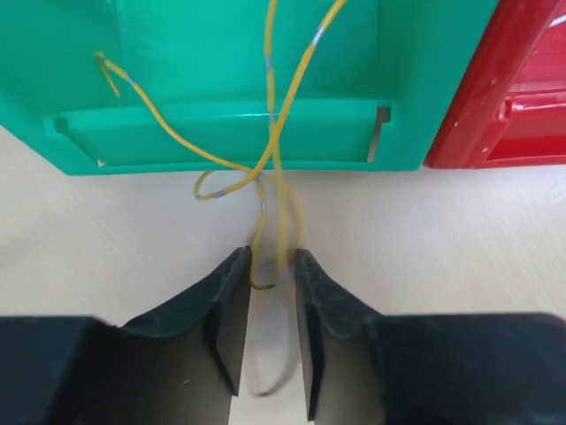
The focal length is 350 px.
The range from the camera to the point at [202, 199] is 14.8 cm.
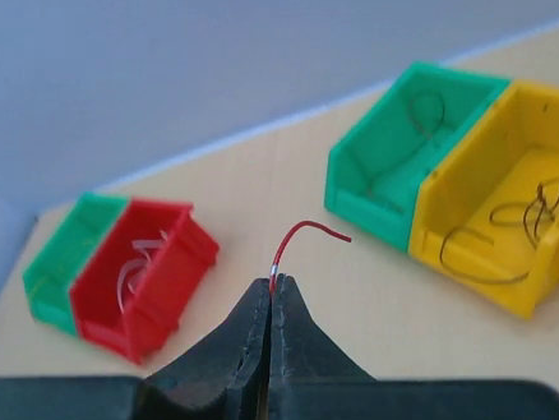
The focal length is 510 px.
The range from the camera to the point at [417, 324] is 43.0 cm.
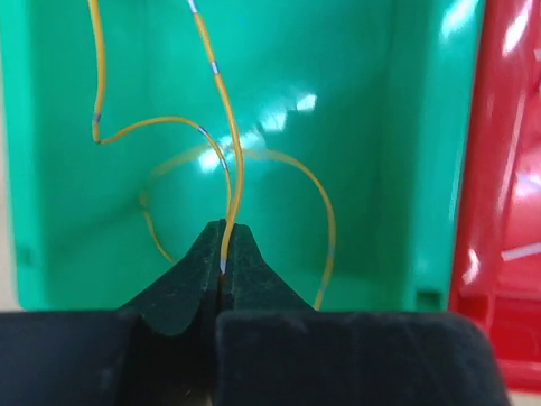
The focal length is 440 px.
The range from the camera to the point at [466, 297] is 10.6 cm.
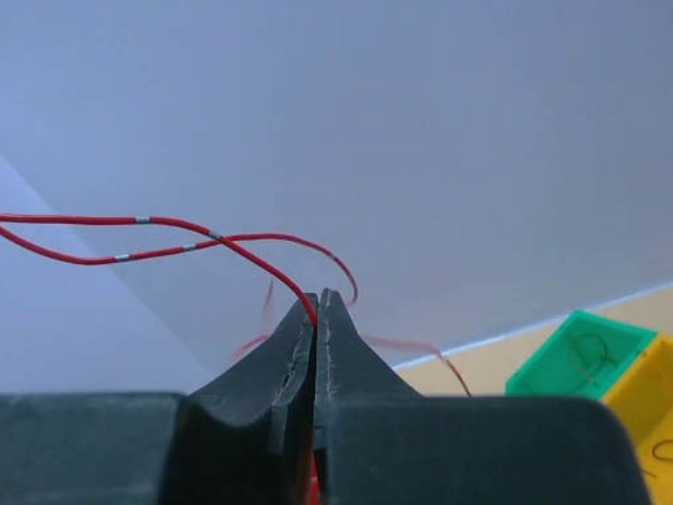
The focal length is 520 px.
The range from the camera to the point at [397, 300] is 89.0 cm.
